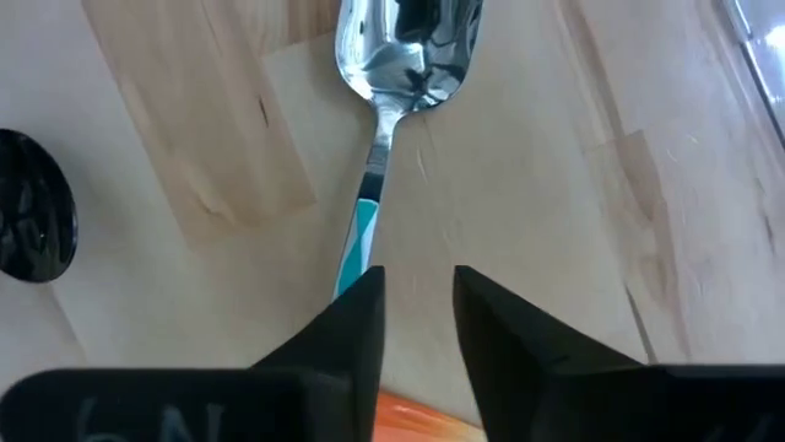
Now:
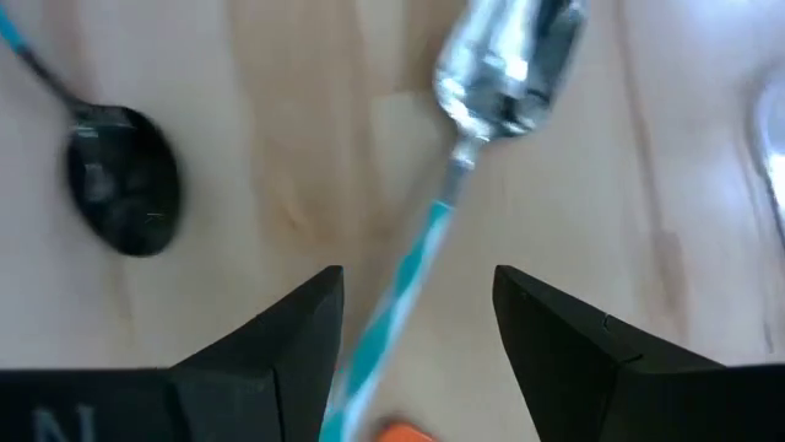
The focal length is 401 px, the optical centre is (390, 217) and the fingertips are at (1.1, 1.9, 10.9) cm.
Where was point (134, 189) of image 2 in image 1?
[23, 213]
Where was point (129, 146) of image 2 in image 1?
[9, 170]
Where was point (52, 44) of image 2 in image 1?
out of view
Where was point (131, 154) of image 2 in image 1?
[13, 177]
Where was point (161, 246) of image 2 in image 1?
[59, 264]
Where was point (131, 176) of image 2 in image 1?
[21, 199]
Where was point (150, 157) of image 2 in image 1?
[29, 177]
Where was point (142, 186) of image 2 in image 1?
[28, 208]
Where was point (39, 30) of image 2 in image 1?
out of view
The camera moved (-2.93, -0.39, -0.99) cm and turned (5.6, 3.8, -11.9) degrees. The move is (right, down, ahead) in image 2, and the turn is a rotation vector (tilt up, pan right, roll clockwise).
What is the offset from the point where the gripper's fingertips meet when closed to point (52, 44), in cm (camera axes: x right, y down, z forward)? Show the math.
In image 1: out of view, so can't triangulate
Depth by eye ≈ 12.4 cm
Right of the camera ≈ -10.6 cm
Down from the camera ≈ -5.4 cm
Offset = (right, down, depth) − fingertips = (-10.6, -5.4, 12.4) − (1.1, 1.9, 10.9) = (-11.7, -7.3, 1.5) cm
Between the fingers? no
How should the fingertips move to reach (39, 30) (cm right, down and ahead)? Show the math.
In image 1: out of view, so can't triangulate
Depth by eye ≈ 12.3 cm
Right of the camera = (x − centre x) × depth / focal length = (39 − 390) × 12.3 / 401 = -10.8 cm
Down from the camera = (y − centre y) × depth / focal length = (30 − 217) × 12.3 / 401 = -5.7 cm
Offset = (right, down, depth) − fingertips = (-10.8, -5.7, 12.3) − (1.1, 1.9, 10.9) = (-11.9, -7.6, 1.4) cm
Between the fingers? no
